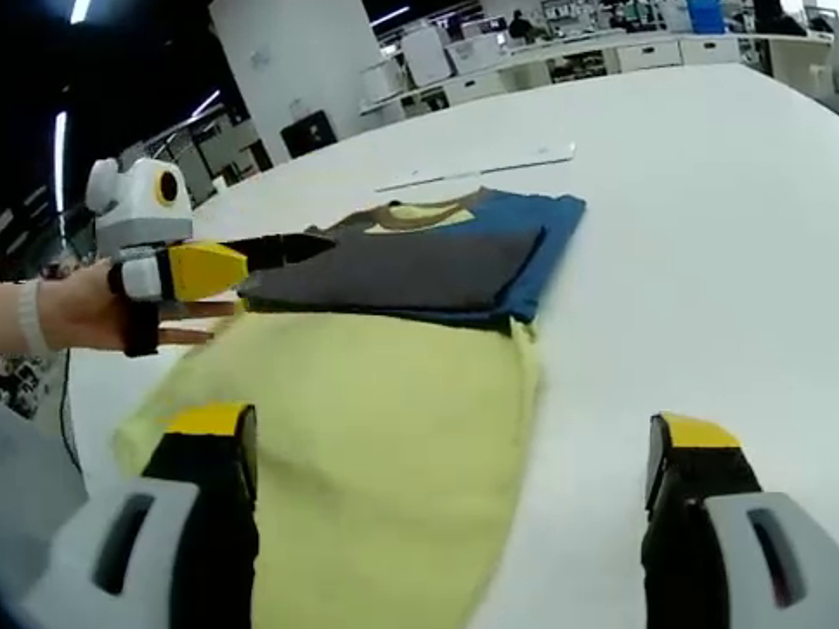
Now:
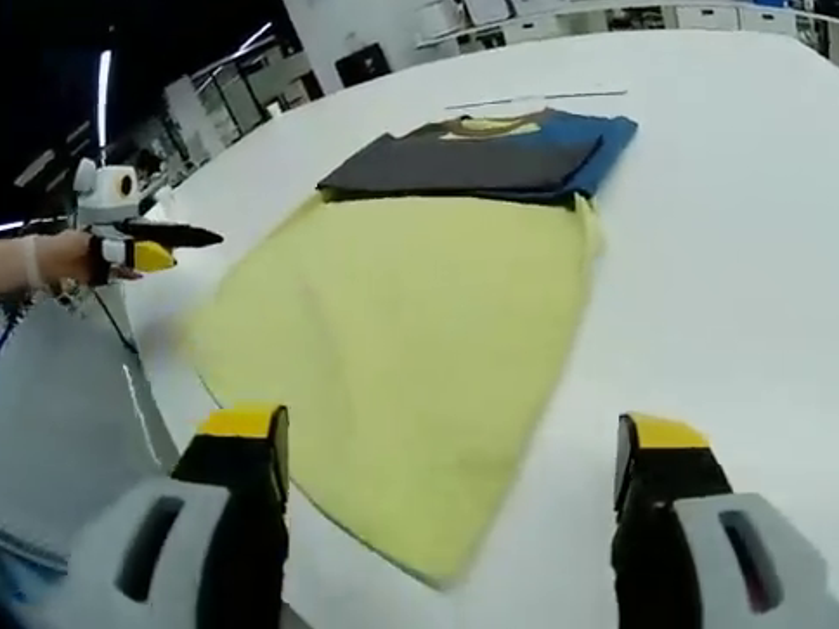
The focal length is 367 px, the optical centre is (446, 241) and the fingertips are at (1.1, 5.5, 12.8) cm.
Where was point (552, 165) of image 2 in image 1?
[485, 274]
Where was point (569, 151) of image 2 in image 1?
[506, 250]
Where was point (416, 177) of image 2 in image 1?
[340, 289]
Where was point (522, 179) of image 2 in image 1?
[452, 294]
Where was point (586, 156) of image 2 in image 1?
[525, 259]
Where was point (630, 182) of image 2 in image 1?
[579, 272]
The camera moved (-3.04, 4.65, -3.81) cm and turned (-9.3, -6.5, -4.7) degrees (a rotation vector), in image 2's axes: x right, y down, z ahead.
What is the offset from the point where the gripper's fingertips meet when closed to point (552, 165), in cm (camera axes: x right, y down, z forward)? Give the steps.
Match in image 1: (485, 274)
Lens distortion: too large to triangulate
Estimated depth ≈ 29.1 cm
Right of the camera ≈ 8.8 cm
Down from the camera ≈ -6.3 cm
From the fingertips = (right, down, depth) - fingertips = (8.8, -6.3, 29.1) - (1.1, 5.5, 12.8) = (7.7, -11.8, 16.3) cm
Is that point where the fingertips would close? no
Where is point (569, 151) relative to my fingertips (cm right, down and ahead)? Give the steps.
Match in image 1: (506, 250)
Lens distortion: too large to triangulate
Estimated depth ≈ 30.3 cm
Right of the camera ≈ 10.8 cm
Down from the camera ≈ -7.9 cm
From the fingertips = (right, down, depth) - fingertips = (10.8, -7.9, 30.3) - (1.1, 5.5, 12.8) = (9.7, -13.4, 17.5) cm
Is that point where the fingertips would close? no
